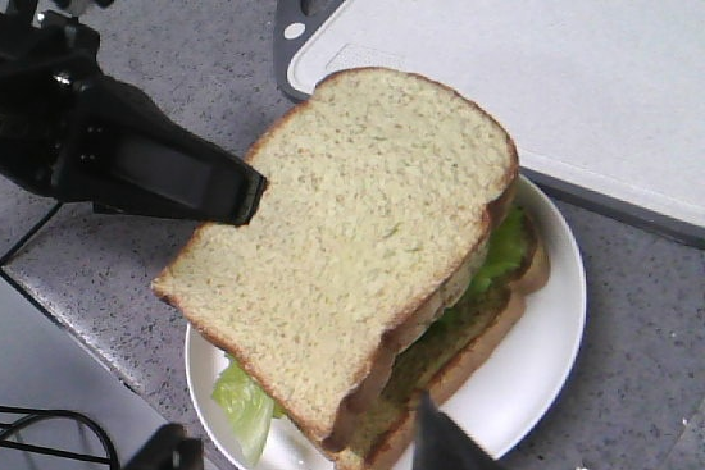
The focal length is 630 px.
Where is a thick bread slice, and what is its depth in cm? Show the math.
Location: (390, 172)
Edge pixels: (243, 367), (456, 93)
Size in the image = sqrt((456 - 243)**2 + (367 - 93)**2) = 347 px
Actual size ~ 14.4 cm
Depth = focal length * actual size / size in the image = 630 * 14.4 / 347 = 26.1 cm
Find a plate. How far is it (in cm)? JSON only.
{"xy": [506, 396], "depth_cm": 25.4}
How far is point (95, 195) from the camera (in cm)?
24.8
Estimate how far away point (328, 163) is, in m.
0.268
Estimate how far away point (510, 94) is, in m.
0.339
